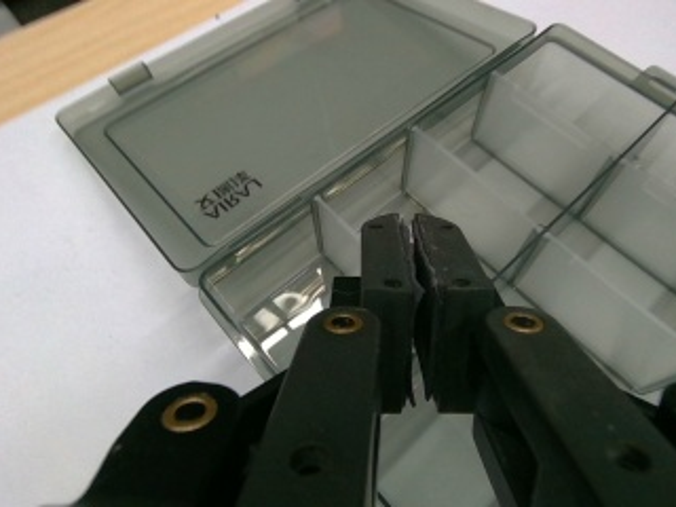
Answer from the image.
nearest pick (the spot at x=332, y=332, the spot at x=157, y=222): The spot at x=332, y=332
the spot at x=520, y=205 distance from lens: 0.205 metres
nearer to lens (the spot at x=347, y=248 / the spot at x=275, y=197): The spot at x=347, y=248
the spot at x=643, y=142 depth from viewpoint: 0.186 metres
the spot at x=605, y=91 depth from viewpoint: 0.198 metres
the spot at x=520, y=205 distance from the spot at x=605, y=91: 0.064 metres
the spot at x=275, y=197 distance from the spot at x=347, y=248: 0.045 metres
